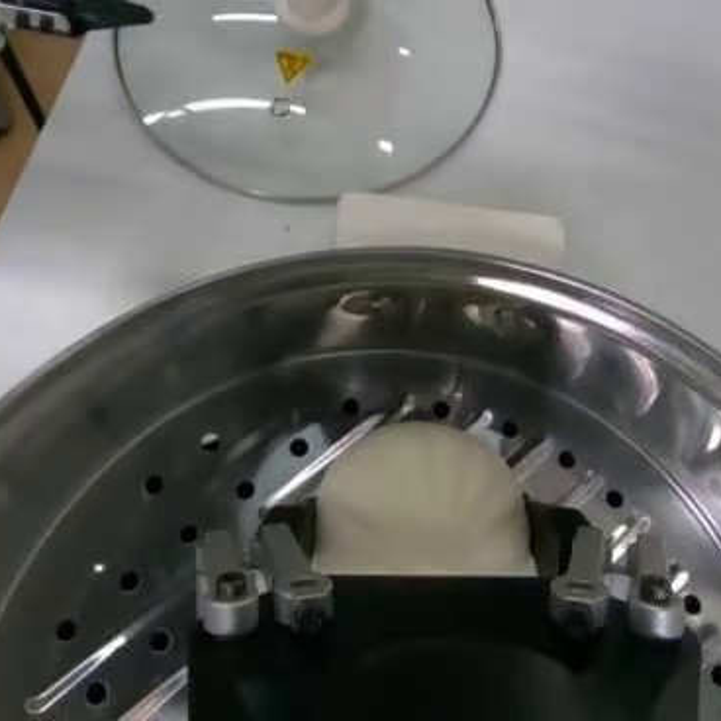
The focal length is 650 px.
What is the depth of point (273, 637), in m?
0.14
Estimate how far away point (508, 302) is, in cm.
20.6
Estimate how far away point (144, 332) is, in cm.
18.0
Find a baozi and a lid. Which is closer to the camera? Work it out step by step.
Baozi: pixel (420, 500), depth ≈ 22.8 cm
Lid: pixel (304, 89), depth ≈ 46.0 cm
Comparison: 22.8 < 46.0
Closer: baozi
